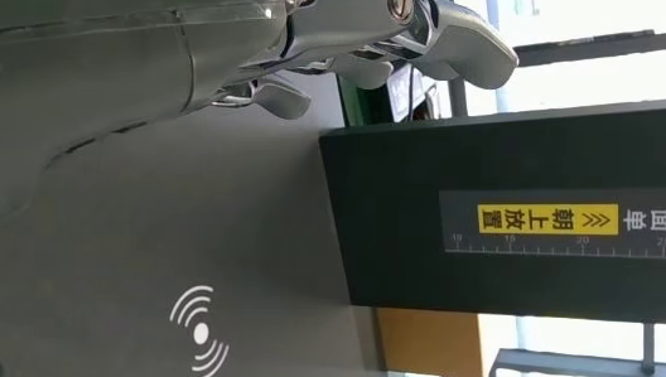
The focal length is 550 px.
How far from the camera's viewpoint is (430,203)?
0.397 metres

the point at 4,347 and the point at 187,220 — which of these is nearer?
the point at 4,347

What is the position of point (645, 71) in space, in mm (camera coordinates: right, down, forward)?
(1554, -585, 2647)

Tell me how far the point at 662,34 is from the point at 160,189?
2933mm

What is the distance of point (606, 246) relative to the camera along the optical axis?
0.350m

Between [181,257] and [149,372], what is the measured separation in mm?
59

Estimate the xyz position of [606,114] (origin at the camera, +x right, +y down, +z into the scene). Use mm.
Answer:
(169, -46, 330)

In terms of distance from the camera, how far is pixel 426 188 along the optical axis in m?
0.395

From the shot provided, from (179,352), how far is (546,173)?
0.251 metres

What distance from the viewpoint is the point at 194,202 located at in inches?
12.03

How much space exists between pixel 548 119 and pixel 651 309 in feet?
0.481

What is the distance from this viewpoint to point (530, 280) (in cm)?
37.9

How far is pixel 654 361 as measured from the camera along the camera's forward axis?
2.623 meters

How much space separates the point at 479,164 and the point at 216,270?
189mm

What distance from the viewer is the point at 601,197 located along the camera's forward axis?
1.125 ft

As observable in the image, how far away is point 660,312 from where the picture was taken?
0.345m

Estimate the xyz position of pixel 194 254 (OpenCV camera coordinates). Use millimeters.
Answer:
(-75, 36, 302)

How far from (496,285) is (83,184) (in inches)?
11.06

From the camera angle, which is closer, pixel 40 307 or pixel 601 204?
pixel 40 307

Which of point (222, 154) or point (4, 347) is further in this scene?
point (222, 154)

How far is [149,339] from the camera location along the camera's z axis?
26.9 centimetres
